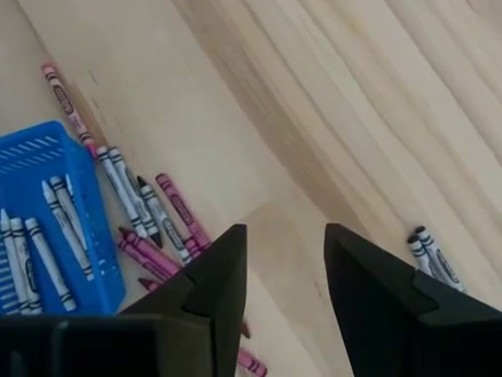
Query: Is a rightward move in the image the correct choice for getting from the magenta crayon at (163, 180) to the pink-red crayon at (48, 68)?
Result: no
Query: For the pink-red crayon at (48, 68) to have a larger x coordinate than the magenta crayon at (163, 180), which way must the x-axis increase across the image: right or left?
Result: left
